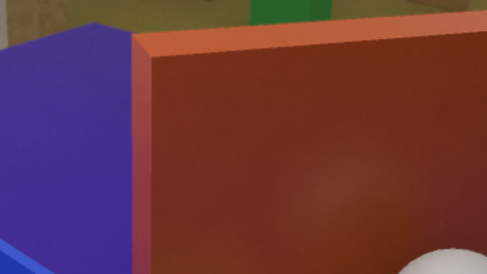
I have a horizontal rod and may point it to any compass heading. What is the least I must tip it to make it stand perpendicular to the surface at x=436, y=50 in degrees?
0°
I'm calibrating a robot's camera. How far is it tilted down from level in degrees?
23°
